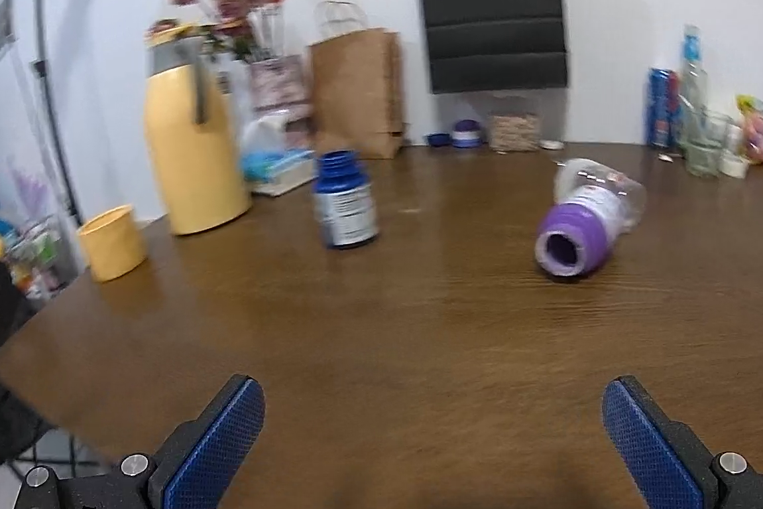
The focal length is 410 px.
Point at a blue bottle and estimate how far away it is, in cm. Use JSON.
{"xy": [346, 216], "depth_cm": 42.2}
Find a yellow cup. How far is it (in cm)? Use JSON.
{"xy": [110, 239], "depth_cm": 42.2}
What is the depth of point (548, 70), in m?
0.628
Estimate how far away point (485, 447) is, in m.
0.208
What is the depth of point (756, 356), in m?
0.227
